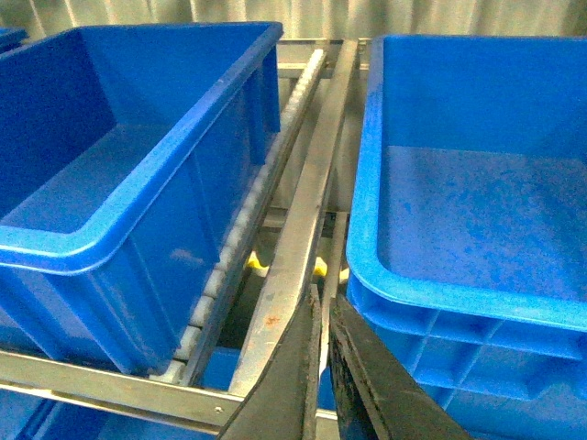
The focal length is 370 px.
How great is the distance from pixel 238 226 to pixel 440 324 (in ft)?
1.04

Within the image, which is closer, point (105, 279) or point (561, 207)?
point (105, 279)

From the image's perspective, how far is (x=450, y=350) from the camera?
7.37 inches

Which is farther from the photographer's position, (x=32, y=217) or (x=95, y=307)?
(x=32, y=217)

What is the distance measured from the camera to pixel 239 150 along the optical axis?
455 mm

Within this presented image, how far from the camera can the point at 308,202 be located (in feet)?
1.60

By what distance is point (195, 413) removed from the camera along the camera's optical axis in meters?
0.31

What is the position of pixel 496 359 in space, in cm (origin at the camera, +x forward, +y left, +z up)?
(18.5, -10.4, -7.0)

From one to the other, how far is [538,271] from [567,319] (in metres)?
0.29

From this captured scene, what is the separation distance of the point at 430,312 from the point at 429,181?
15.39 inches

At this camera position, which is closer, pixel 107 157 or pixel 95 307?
pixel 95 307

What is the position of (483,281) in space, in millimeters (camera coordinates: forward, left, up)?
(391, -204, -63)

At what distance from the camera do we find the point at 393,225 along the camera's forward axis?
1.501 ft

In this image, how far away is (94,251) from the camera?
0.661 ft

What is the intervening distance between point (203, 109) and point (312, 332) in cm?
28.1

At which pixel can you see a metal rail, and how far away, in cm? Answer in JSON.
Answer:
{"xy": [302, 211], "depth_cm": 47.3}

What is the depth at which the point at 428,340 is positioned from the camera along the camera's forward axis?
18.5 centimetres

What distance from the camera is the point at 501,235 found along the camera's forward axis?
442 millimetres
